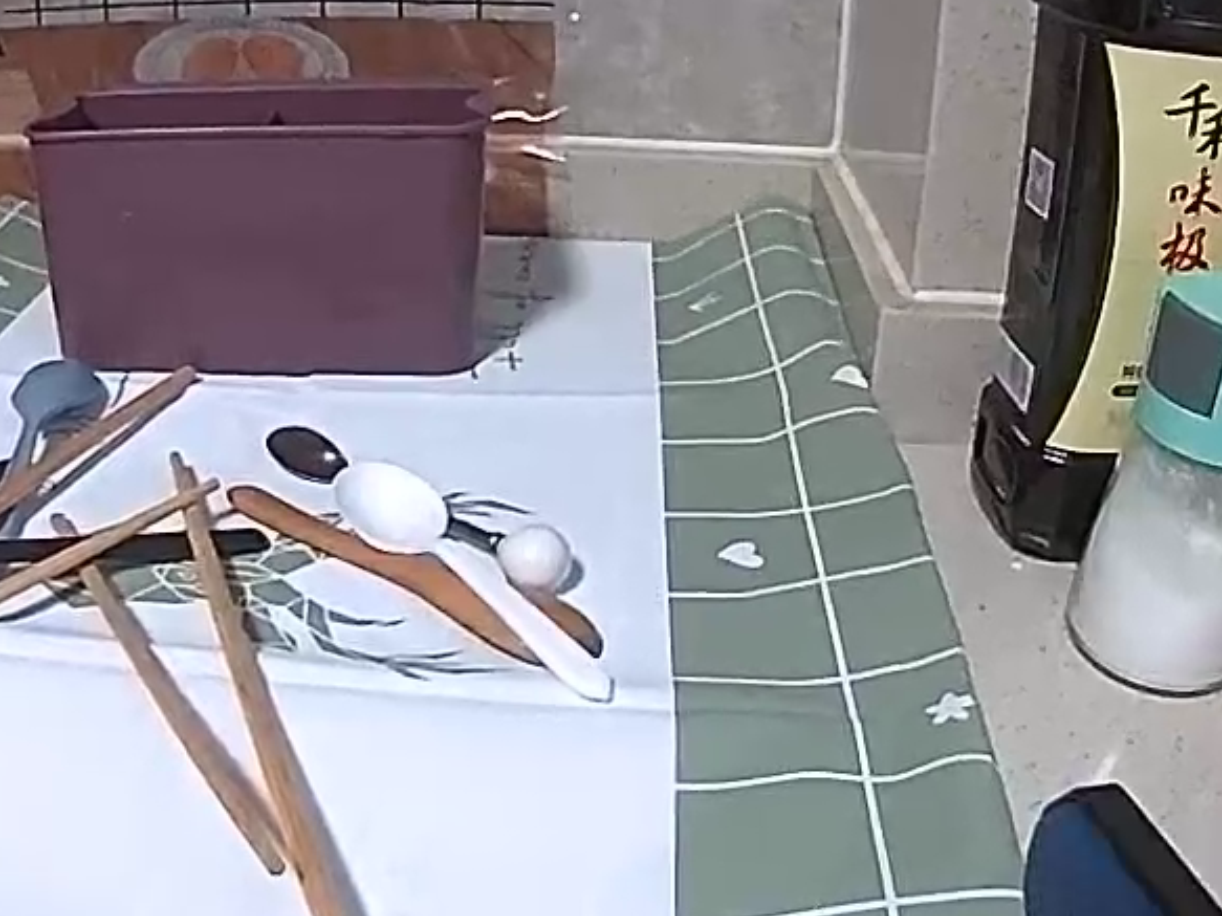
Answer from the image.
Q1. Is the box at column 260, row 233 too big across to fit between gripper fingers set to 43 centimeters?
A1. No.

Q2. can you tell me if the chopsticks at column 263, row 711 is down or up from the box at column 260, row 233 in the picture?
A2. down

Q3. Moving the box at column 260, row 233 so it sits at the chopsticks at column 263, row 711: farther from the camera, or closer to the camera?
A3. closer

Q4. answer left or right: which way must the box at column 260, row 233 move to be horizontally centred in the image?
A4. right

